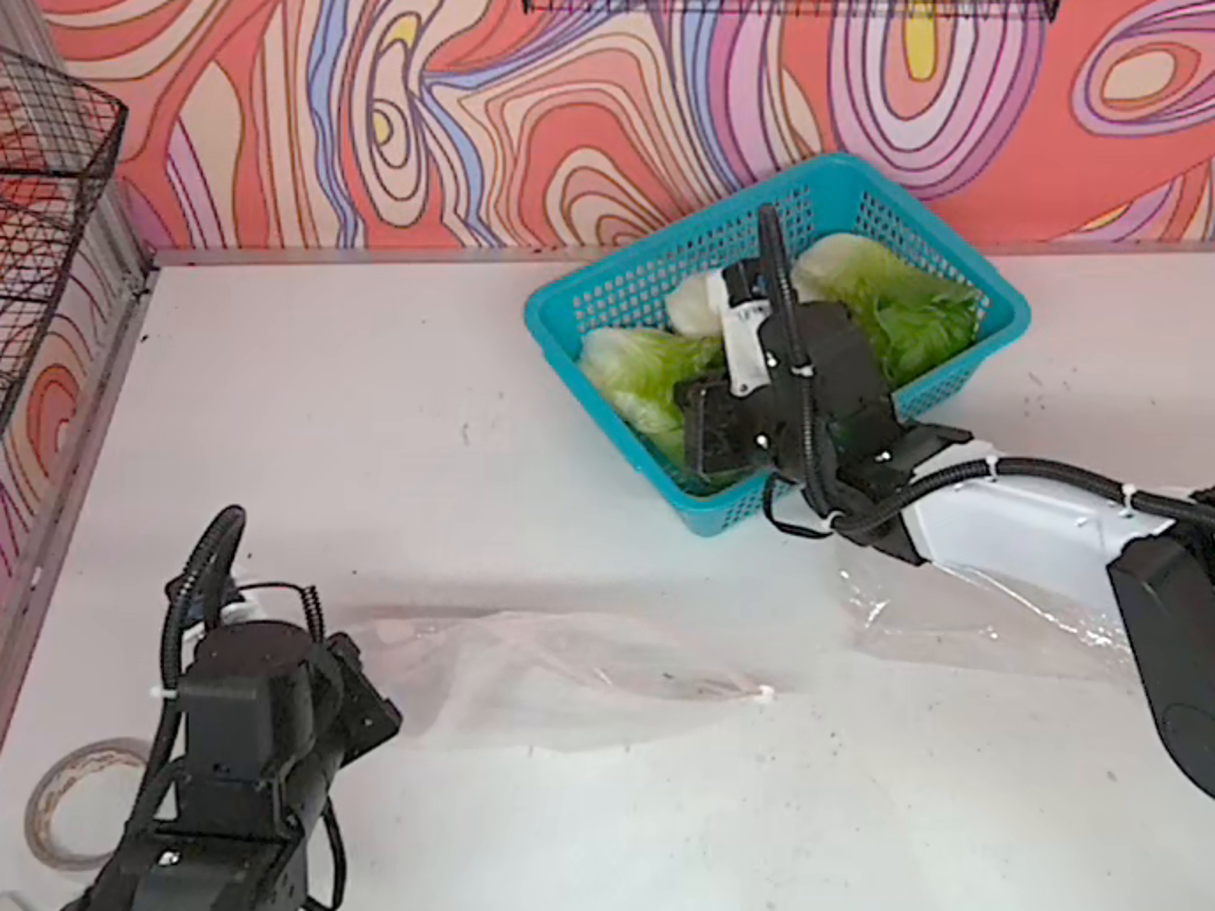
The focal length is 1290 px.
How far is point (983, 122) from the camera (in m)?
1.159
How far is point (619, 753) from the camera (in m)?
0.915
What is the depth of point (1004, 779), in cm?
90.5
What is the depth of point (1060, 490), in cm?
65.9
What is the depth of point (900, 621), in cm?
93.1
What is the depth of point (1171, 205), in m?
1.239
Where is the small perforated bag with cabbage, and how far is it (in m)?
(551, 677), 0.756 m
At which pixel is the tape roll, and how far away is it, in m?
(71, 758), 0.887 m
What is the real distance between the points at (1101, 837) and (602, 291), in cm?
56.3
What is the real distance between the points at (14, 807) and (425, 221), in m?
0.604
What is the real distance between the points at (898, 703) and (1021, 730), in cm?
9.1
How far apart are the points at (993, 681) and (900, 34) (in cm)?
53.7
